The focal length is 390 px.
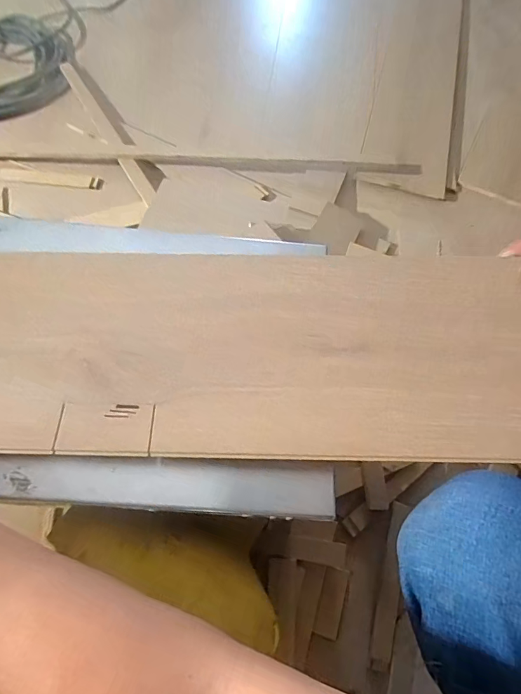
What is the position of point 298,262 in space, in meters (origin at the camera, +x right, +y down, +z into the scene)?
(0.038, -0.084, 0.391)

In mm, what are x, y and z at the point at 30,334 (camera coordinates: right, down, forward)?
(-213, -11, 363)

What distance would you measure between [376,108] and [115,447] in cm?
126.1

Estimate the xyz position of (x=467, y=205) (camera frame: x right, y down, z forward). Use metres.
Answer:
(0.466, -0.319, 0.879)

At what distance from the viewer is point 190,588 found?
12.96 inches

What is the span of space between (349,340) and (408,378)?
61 mm

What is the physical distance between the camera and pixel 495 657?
0.248 m

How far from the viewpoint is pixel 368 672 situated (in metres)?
0.493

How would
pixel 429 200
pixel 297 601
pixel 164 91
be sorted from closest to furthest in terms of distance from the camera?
pixel 297 601 < pixel 429 200 < pixel 164 91

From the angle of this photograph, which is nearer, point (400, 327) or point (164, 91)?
point (400, 327)

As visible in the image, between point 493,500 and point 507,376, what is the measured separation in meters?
0.116

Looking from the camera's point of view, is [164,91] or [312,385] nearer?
[312,385]

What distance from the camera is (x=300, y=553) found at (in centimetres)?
52.2

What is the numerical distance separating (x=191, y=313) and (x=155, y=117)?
34.63 inches

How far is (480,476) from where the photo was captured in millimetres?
300

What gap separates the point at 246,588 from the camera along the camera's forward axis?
348 millimetres

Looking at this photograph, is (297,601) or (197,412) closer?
(197,412)

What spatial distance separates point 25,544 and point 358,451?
9.83 inches

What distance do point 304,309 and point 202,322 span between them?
0.315 feet

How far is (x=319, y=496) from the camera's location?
0.334m

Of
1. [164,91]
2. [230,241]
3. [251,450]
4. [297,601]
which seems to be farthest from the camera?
[164,91]

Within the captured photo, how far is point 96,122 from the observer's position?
92.7 cm

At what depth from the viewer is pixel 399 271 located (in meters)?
0.390
